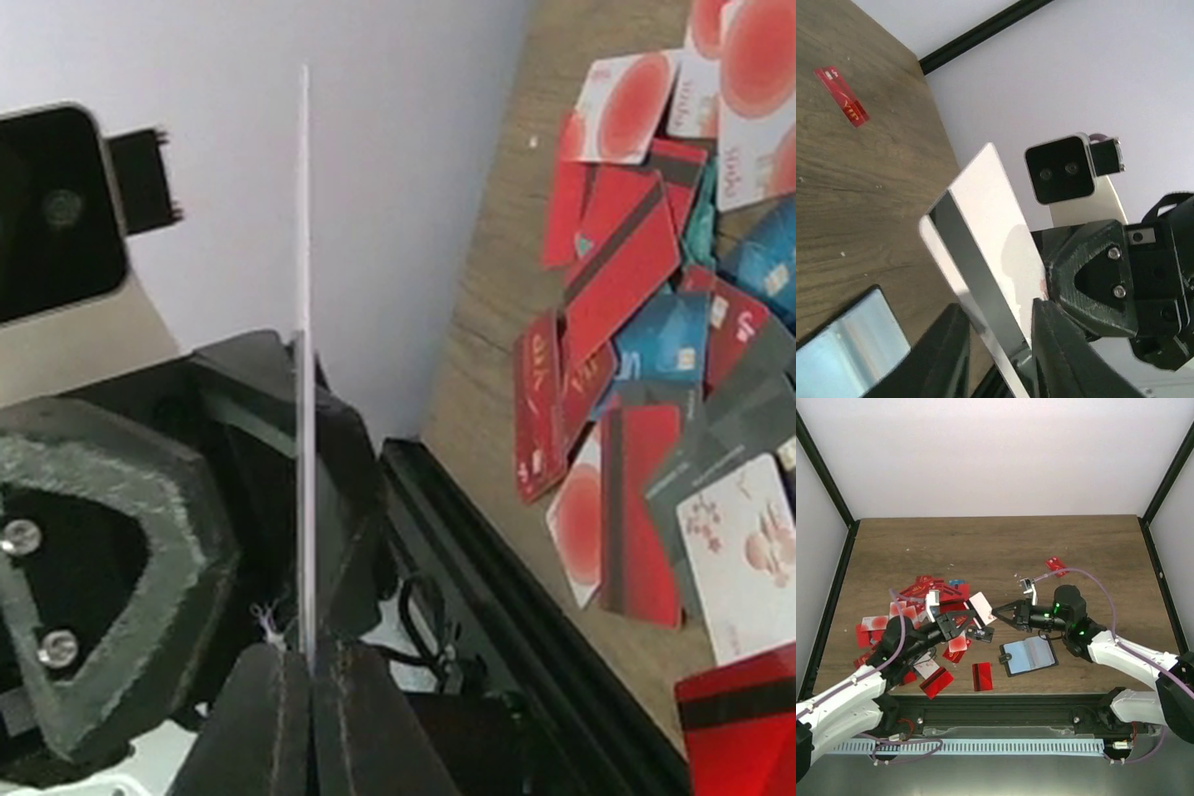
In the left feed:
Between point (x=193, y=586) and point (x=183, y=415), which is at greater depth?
point (x=183, y=415)
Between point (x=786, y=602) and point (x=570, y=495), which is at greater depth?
point (x=570, y=495)
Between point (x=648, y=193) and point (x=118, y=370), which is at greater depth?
point (x=648, y=193)
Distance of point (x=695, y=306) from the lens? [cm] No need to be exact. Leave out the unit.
41
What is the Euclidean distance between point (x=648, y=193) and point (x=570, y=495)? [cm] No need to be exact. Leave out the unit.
14
